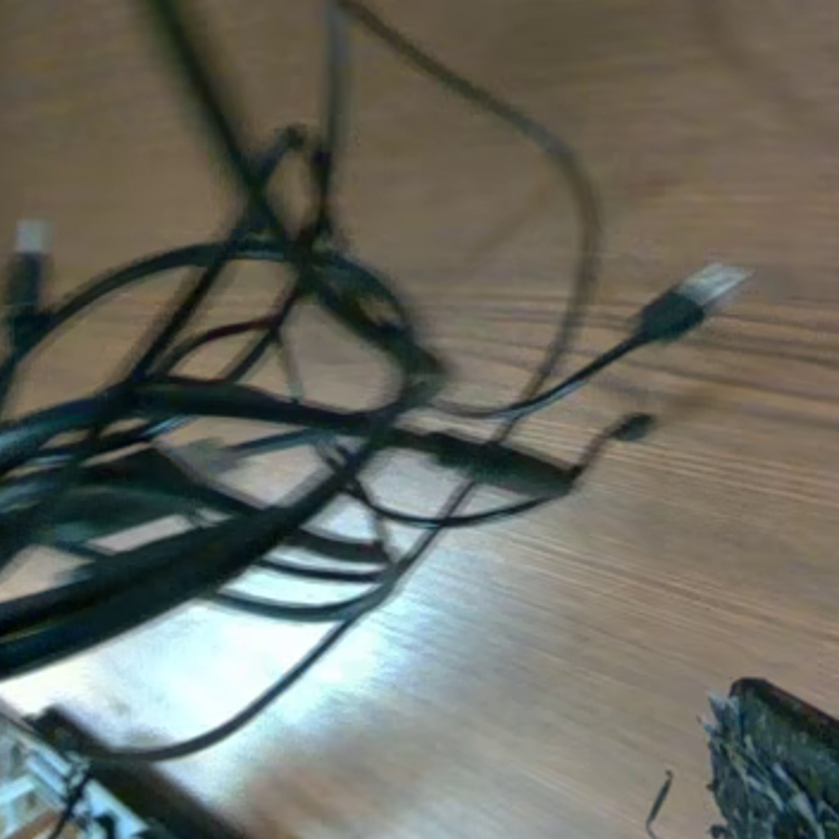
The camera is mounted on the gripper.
Depth-wise, along the approach, the small plug at [685, 306] lies in front of the fingers by 19.2 centimetres.
Measured sideways from the fingers, the position of the small plug at [685, 306] is 11.5 centimetres right.
